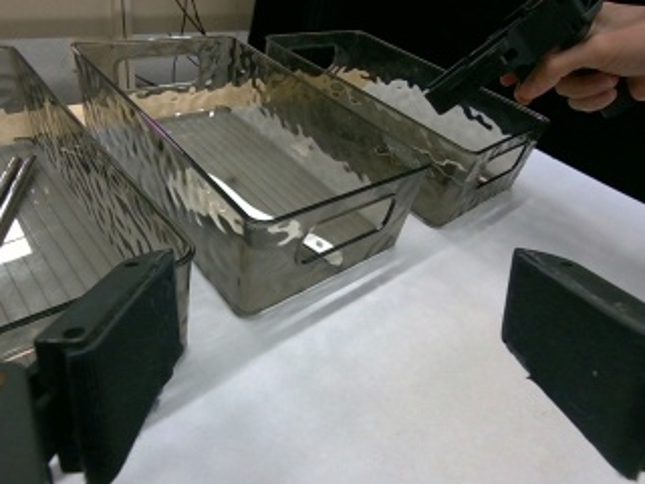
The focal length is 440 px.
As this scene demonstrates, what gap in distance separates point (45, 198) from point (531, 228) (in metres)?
0.409

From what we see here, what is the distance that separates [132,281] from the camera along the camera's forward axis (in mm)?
80

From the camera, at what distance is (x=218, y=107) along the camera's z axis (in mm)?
466

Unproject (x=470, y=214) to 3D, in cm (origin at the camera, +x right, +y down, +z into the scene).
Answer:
(13.8, -2.5, 41.3)

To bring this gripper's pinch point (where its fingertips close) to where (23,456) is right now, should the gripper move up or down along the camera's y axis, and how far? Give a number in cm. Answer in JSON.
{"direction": "down", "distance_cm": 1.6}

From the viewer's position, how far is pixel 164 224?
208 millimetres

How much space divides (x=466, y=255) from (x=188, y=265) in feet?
0.811

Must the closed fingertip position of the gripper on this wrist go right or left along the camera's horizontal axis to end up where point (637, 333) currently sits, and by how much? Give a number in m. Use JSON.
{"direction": "right", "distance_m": 0.042}

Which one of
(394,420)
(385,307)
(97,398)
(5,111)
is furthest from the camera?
(5,111)

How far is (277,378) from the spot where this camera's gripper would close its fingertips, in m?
0.148

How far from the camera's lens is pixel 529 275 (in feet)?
0.296

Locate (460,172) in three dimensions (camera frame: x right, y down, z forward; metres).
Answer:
(0.109, -0.055, 0.348)

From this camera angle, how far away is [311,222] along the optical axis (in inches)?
9.58

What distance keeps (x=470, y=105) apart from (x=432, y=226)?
17.5 centimetres

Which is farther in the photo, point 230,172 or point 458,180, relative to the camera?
point 230,172

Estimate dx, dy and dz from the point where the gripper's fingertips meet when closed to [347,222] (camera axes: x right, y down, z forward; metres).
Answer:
(0.014, -0.023, 0.245)

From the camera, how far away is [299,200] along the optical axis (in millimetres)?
370

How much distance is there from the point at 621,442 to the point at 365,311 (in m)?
0.223

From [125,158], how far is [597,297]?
327mm

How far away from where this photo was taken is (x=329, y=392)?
0.241 meters

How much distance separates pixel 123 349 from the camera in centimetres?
7.2

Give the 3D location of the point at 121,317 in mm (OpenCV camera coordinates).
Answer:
(-33, 12, 71)

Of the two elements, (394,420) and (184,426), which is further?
(394,420)

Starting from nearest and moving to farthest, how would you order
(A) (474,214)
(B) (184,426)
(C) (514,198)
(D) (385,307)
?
(B) (184,426)
(D) (385,307)
(A) (474,214)
(C) (514,198)

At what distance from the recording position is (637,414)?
69 mm

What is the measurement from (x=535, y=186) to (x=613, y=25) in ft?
0.632
